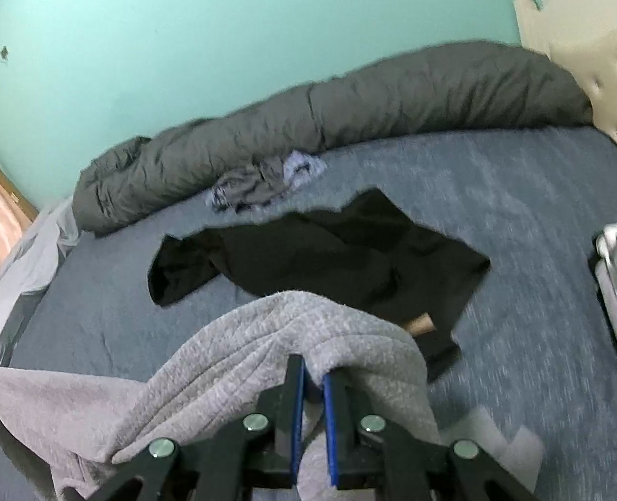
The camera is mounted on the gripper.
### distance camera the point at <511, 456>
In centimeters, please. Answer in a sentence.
The point at <511, 456> appears at a camera distance of 21.2 centimeters.

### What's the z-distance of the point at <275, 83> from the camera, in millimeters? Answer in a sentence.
In camera coordinates, the point at <275, 83> has a depth of 981 millimeters.

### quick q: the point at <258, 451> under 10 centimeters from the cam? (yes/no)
yes

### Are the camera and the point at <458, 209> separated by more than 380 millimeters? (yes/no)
yes

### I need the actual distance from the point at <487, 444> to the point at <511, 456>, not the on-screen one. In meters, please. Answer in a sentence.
The segment joining the point at <487, 444> and the point at <511, 456> has a length of 0.035 meters.

